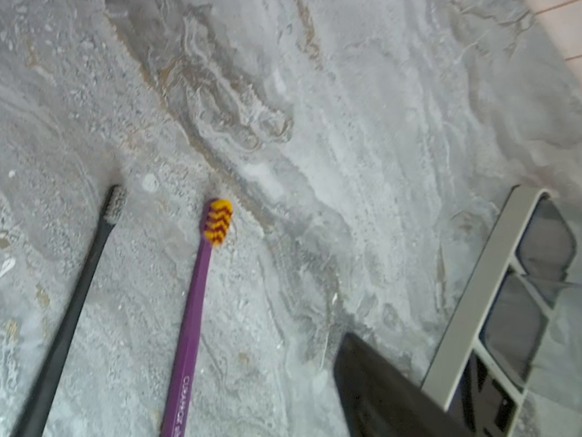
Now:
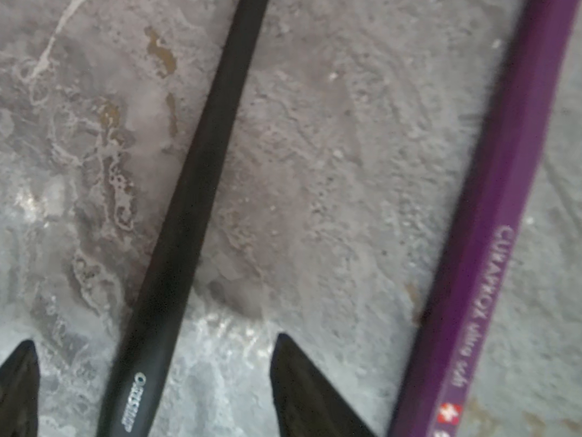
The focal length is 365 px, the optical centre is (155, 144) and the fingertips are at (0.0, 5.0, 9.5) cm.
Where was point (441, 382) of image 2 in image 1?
out of view
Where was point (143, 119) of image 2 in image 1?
[29, 329]
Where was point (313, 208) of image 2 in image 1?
[110, 372]
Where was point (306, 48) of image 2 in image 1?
[109, 294]
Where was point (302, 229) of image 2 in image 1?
[104, 384]
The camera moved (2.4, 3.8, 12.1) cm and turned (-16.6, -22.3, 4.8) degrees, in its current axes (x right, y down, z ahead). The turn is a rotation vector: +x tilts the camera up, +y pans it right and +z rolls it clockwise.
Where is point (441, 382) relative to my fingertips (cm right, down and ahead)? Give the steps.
Match in image 1: out of view, so can't triangulate
Estimated depth: about 9.8 cm
Right of the camera: about 7.7 cm
Down from the camera: about 6.0 cm
From the fingertips = (right, down, depth) - fingertips = (7.7, 6.0, 9.8) - (0.0, 5.0, 9.5) = (7.7, 1.0, 0.3) cm
Is that point where the fingertips would close? no
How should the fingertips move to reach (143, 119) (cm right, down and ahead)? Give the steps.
Match in image 1: (29, 329)
Lens distortion: small, but non-square pixels can throw off triangulation
Estimated depth: about 9.4 cm
Right of the camera = (x - centre x) * depth / focal length = (143 - 155) * 9.4 / 365 = -0.3 cm
Down from the camera = (y - centre y) * depth / focal length = (119 - 144) * 9.4 / 365 = -0.6 cm
From the fingertips = (right, down, depth) - fingertips = (-0.3, -0.6, 9.4) - (0.0, 5.0, 9.5) = (-0.3, -5.6, -0.1) cm
Is that point where the fingertips would close? no
